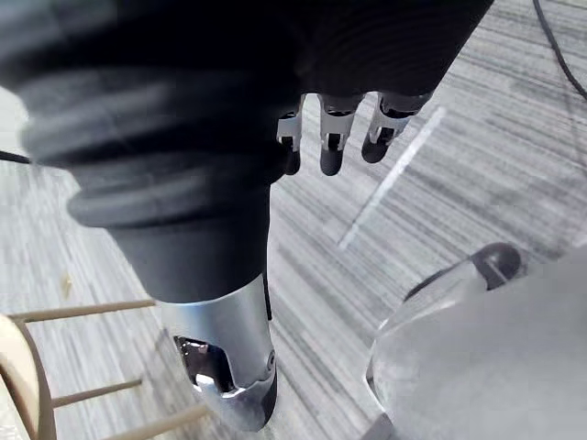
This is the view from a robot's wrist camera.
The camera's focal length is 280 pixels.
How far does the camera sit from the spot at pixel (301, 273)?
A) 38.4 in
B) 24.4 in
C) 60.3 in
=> B)
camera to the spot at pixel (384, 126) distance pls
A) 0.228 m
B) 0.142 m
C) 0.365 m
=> B)
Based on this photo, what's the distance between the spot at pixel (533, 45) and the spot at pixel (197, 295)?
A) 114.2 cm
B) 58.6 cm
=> B)
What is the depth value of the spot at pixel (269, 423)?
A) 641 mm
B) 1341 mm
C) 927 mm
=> A)
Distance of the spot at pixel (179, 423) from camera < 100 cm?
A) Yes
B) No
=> A)
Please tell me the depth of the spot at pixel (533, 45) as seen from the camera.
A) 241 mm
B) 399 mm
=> B)
